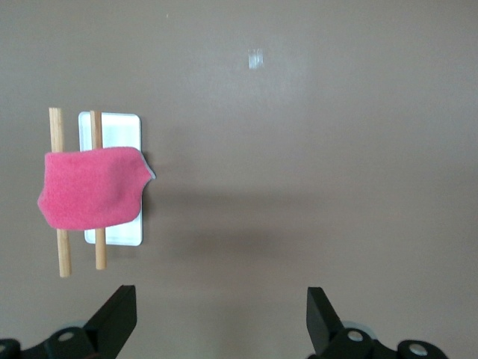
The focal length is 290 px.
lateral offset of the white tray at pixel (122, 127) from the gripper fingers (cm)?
Left 19.9 cm
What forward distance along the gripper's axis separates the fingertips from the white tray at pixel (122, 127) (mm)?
353 mm
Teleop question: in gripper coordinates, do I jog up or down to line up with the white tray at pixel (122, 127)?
Up
